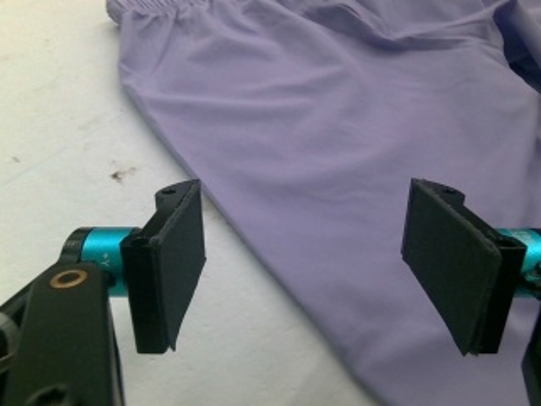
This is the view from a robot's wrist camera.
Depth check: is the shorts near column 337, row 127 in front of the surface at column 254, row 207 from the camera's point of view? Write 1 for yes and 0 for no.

0

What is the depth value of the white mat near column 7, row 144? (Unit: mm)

~207 millimetres

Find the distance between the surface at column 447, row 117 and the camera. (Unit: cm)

~24.5 centimetres

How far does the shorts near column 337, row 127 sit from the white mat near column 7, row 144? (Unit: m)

~0.193 metres

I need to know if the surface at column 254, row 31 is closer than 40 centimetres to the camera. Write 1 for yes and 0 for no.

1

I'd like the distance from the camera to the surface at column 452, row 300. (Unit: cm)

~8.6 centimetres

